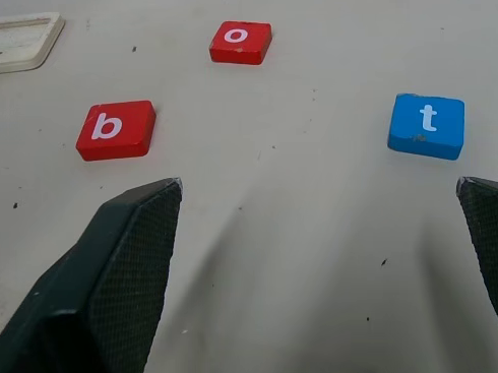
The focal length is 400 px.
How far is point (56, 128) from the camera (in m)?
0.205
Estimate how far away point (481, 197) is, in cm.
9.2
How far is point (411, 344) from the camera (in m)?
0.122
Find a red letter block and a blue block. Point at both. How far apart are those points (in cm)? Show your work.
Red letter block: pixel (117, 129), depth: about 18.9 cm
Blue block: pixel (426, 127), depth: about 17.1 cm
Gap in the image plane: about 13.9 cm
Depth gap = 18.9 - 17.1 = 1.8 cm
Straight-line distance = sqrt(gap in the image plane^2 + depth gap^2) = sqrt(13.9^2 + 1.8^2) = 14.0 cm
